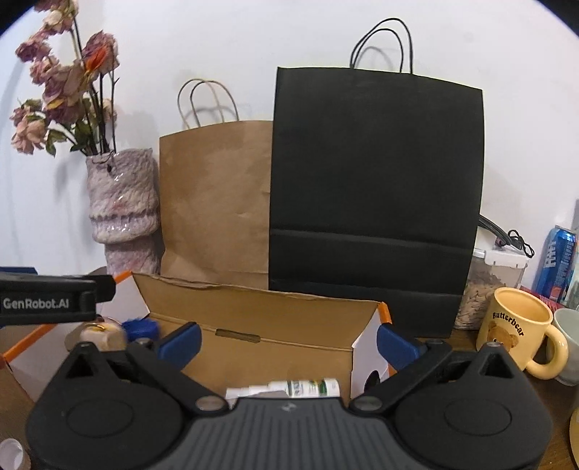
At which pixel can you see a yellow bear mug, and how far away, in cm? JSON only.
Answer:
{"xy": [513, 332], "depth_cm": 22.1}

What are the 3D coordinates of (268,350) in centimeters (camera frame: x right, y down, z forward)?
(-2.6, 10.3, 29.9)

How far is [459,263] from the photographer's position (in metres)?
0.281

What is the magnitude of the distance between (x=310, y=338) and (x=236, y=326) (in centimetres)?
9.2

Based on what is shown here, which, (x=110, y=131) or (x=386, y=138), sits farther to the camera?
(x=110, y=131)

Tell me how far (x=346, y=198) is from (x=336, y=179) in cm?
2.4

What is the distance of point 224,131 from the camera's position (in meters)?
0.342

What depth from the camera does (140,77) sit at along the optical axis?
0.377m

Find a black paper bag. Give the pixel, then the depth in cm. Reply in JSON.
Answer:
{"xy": [376, 188], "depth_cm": 28.0}

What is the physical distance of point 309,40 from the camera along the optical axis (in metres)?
0.315

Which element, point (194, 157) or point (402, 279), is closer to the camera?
point (402, 279)

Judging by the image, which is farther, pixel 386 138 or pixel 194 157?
pixel 194 157

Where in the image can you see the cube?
(99,334)

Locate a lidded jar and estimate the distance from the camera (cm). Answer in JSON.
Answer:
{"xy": [485, 285], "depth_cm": 29.5}

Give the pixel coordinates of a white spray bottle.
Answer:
(304,387)

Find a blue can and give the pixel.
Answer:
(557,263)

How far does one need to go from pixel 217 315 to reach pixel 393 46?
47.4 centimetres

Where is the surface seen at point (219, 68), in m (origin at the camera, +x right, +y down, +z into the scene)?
(-0.120, -0.324, 0.356)

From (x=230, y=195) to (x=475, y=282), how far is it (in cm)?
35.9

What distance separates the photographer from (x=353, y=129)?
26.4cm

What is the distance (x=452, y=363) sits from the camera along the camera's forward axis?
76 millimetres

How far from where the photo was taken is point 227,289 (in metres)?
0.302

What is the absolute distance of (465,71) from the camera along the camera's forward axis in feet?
0.917
